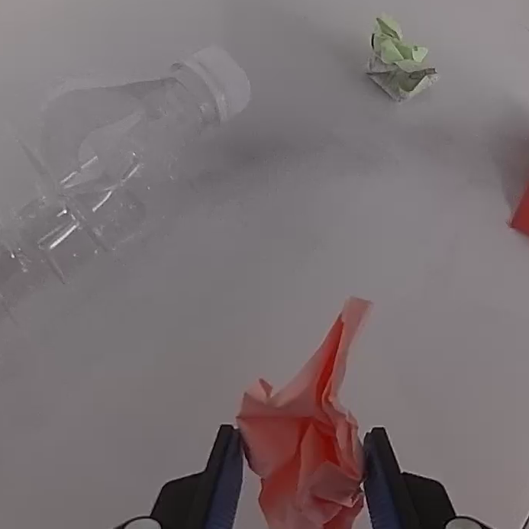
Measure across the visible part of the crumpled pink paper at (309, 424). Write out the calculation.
Real size ≈ 2.9 cm
Opposite edges: (236, 422), (357, 426)
Size in the image = √((357 - 236)² + (426 - 422)²) = 121 px
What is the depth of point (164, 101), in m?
0.15
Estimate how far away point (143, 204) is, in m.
0.19
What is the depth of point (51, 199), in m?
0.13
